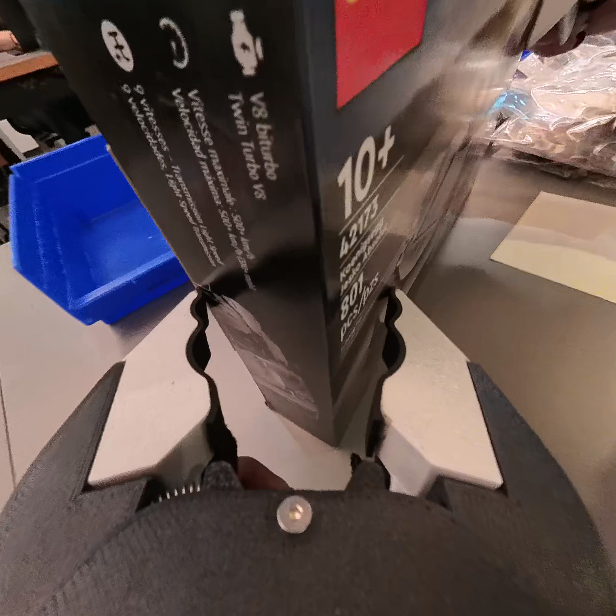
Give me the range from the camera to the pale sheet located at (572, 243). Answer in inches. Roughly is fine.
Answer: 12 in
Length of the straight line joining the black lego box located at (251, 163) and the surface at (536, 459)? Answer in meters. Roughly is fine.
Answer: 0.09 m
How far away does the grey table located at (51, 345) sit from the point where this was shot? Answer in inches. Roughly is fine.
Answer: 12 in
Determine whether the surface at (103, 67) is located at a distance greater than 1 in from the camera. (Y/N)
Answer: Y
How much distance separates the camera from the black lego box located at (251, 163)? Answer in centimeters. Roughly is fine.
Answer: 6 cm
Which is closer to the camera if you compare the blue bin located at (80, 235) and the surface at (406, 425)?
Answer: the surface at (406, 425)
